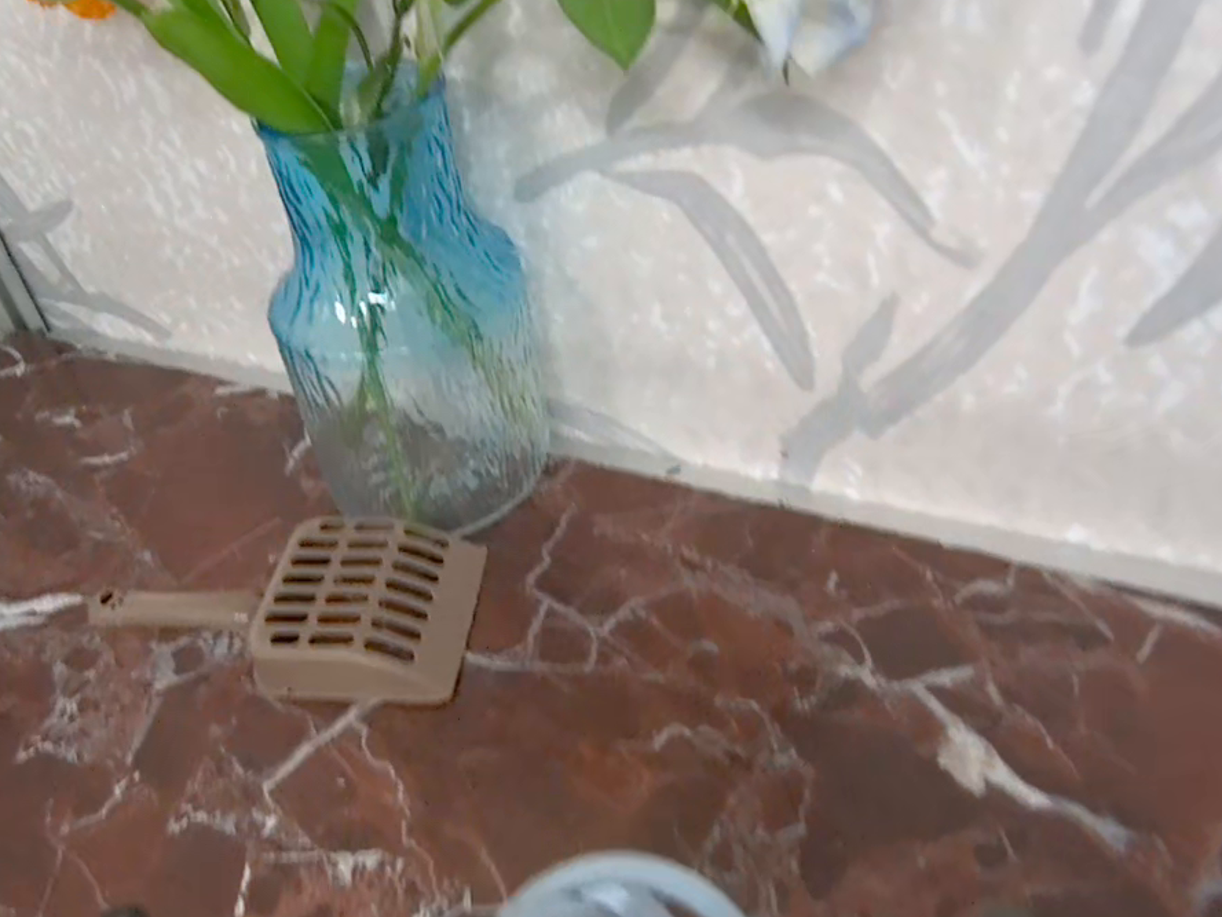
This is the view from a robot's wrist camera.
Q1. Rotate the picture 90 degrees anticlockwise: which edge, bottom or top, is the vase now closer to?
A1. Bottom.

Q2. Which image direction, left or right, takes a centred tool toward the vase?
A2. Left.

